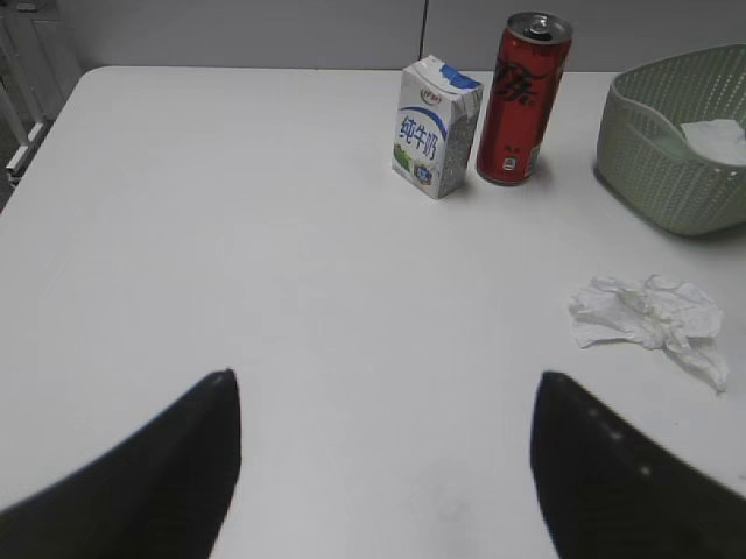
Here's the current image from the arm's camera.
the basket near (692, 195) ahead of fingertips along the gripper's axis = 0.343 m
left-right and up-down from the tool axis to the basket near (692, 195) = 0.247 m to the right, 0.042 m down
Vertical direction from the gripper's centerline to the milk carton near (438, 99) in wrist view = up
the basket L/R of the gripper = right
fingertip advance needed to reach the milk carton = 0.363 m
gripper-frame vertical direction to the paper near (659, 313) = down
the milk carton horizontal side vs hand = right
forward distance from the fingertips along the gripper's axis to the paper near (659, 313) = 0.279 m
